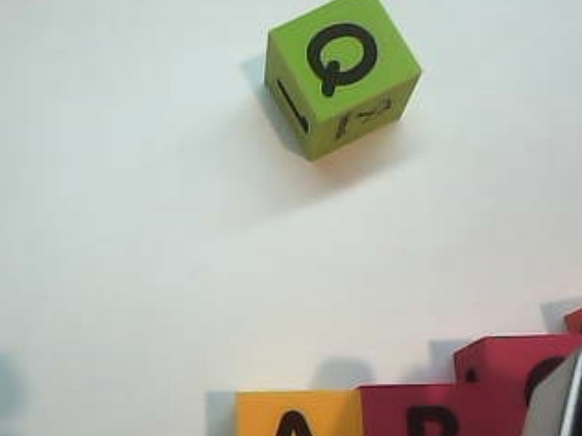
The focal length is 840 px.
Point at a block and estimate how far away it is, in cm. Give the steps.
Pixel: (340, 69)
Endpoints: (276, 102), (403, 41)
Size in the image = sqrt((403 - 276)**2 + (102 - 41)**2) = 141 px
Physical size ~ 6.7 cm
Depth = focal length * physical size / size in the image = 840 * 6.7 / 141 = 39.9 cm
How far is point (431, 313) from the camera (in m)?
0.391
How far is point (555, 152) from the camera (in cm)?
41.0
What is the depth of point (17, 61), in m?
0.434
